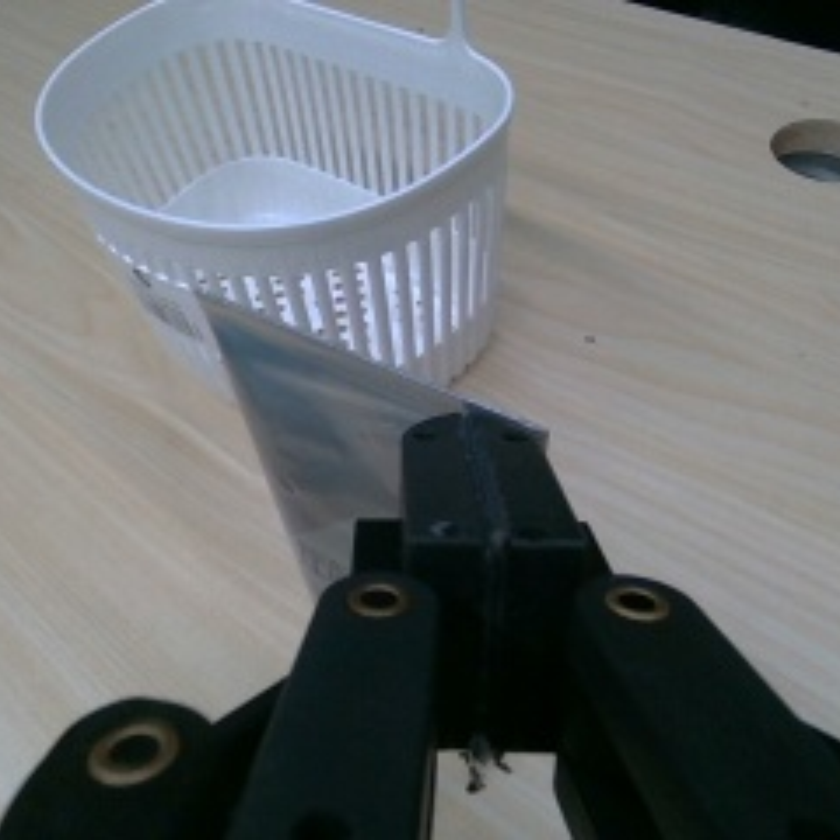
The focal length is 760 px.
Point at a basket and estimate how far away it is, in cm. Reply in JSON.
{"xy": [271, 131], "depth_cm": 32.7}
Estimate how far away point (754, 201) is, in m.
0.34
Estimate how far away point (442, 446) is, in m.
0.10
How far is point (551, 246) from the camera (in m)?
0.33
